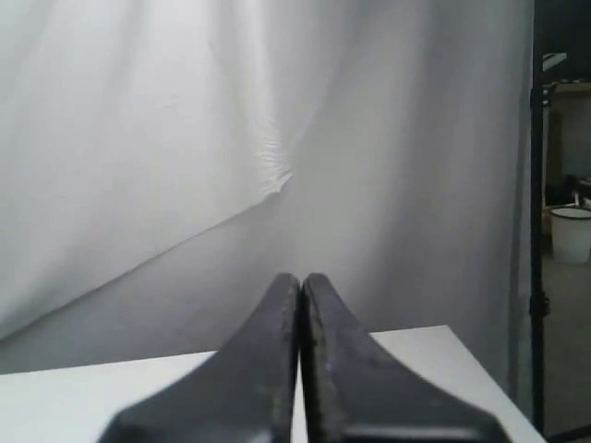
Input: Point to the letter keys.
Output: I don't see the letter keys anywhere in the frame.
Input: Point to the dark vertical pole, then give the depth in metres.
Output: (537, 221), 0.83 m
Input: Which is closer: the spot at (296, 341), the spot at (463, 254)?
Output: It's the spot at (296, 341).
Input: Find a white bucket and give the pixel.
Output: (571, 234)
